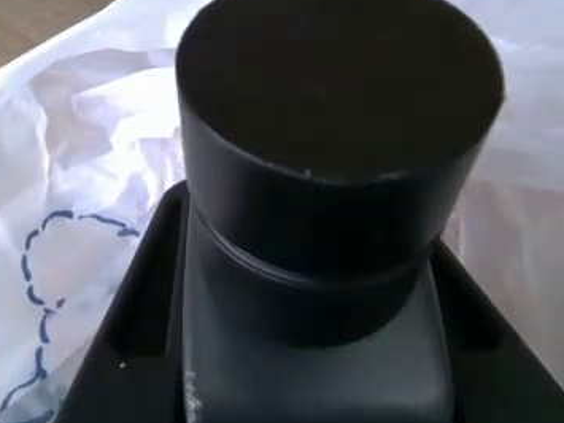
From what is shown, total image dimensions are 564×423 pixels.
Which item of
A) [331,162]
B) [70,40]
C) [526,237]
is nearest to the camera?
[331,162]

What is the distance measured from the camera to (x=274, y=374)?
6.9 centimetres

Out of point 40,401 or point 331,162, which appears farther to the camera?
point 40,401

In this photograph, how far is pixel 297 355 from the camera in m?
0.07

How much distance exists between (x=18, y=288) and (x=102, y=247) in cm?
2.6

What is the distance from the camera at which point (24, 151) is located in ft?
0.45

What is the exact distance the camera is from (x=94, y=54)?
13.5cm

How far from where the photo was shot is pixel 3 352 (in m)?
0.13

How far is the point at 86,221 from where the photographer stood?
0.482ft

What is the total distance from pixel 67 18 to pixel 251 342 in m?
0.23

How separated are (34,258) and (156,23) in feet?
0.24

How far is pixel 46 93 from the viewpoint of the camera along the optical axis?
0.449 ft

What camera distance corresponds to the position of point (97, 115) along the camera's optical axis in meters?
0.14

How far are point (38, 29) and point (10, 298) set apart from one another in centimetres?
15.9

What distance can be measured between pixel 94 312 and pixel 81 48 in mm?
76

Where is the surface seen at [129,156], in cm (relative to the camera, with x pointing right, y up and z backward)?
(-4.4, 1.6, -14.7)

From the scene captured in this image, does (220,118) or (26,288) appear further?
(26,288)

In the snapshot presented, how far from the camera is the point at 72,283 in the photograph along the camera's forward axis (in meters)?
0.15

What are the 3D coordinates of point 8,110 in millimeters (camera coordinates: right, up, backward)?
(-74, 28, -135)

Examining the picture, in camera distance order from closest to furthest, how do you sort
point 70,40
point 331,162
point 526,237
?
1. point 331,162
2. point 70,40
3. point 526,237

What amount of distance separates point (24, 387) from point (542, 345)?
16.2cm

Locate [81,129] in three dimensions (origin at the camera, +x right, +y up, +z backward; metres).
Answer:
(-0.056, 0.023, -0.141)

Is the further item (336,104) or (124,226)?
(124,226)
